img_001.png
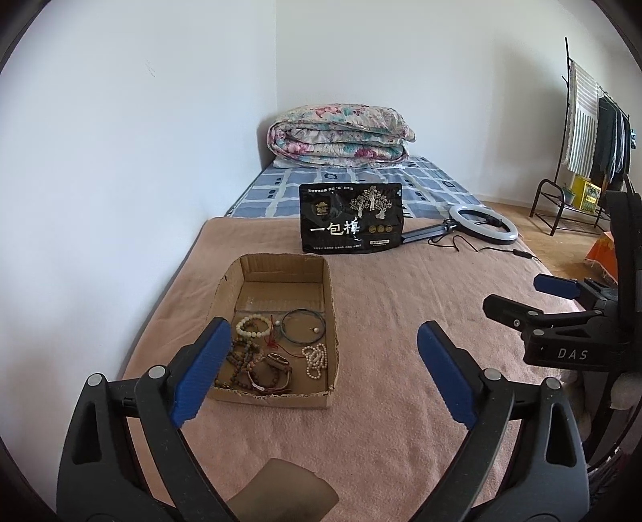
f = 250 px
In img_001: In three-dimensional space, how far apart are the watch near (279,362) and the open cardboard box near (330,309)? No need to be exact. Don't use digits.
one hundred six millimetres
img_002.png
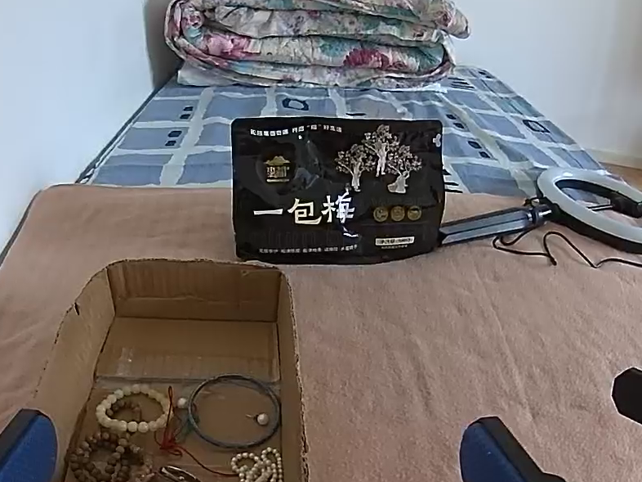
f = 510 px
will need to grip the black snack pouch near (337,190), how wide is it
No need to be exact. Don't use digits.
one hundred fifty-nine millimetres
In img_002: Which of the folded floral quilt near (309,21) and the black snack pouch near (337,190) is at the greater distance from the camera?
the folded floral quilt
